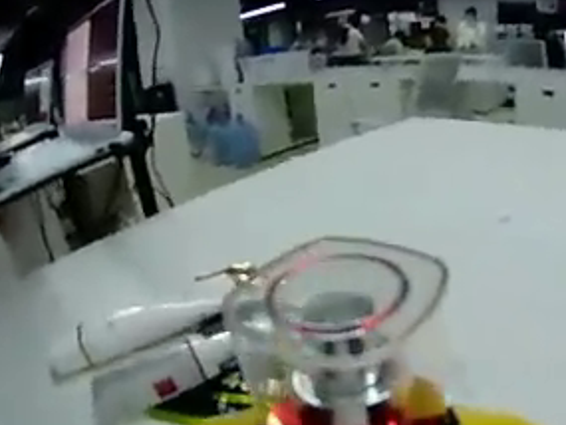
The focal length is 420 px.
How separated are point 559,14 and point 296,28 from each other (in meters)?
3.450

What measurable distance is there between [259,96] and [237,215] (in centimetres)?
331.4

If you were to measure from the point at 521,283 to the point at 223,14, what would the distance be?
16.953 feet

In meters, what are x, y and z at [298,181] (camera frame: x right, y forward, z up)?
(0.026, 0.708, 0.052)

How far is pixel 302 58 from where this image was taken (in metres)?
3.575

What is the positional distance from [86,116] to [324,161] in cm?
48.2

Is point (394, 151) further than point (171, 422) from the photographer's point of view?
Yes

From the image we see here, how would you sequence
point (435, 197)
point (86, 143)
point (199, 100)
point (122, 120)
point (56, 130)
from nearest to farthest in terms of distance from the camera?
point (435, 197) < point (122, 120) < point (86, 143) < point (56, 130) < point (199, 100)

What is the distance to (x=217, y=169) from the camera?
375.6 cm

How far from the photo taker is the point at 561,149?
66.2 centimetres

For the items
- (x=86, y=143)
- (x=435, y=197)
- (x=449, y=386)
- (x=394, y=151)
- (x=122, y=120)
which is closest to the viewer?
(x=449, y=386)

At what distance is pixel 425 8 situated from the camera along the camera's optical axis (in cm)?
508.7

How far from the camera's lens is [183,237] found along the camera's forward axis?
1.851 feet

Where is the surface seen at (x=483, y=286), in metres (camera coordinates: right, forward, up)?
(0.174, 0.331, -0.066)

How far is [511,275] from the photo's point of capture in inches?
13.28

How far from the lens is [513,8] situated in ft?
13.851

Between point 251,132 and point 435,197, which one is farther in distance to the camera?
point 251,132

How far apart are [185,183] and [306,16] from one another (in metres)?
4.136

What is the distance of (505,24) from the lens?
4.390m

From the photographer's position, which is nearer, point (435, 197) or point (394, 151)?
point (435, 197)

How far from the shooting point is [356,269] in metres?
0.087

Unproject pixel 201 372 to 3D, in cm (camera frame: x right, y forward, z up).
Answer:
(-6.1, 27.5, -11.1)

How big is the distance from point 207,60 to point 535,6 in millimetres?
4022
